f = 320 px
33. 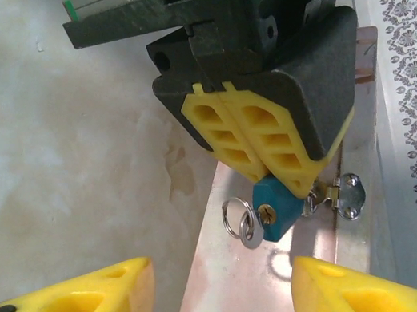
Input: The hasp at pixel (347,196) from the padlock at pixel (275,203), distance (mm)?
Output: Roughly 45 mm
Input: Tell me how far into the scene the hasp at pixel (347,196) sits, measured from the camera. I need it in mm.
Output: Roughly 140 mm
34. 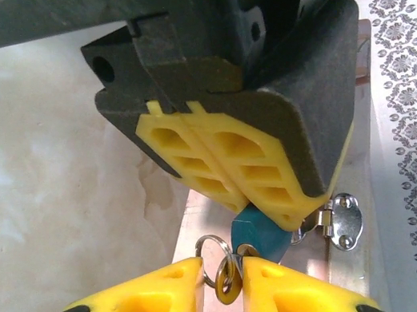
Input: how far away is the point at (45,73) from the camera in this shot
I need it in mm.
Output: Roughly 188 mm
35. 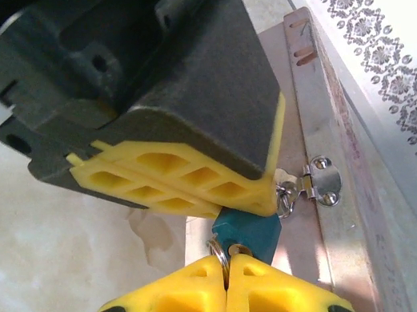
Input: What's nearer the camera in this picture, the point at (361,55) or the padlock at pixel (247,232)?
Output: The padlock at pixel (247,232)
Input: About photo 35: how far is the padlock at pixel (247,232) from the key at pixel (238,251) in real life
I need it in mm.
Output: Roughly 6 mm
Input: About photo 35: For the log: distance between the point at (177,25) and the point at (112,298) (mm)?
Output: Roughly 178 mm
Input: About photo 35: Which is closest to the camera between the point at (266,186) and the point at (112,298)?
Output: The point at (266,186)
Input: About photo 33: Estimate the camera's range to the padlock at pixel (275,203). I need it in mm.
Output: Roughly 117 mm
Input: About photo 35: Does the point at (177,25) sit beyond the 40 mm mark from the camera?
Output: Yes
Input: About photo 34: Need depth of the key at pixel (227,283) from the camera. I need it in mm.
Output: Roughly 92 mm
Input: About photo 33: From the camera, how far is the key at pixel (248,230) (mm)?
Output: Roughly 114 mm
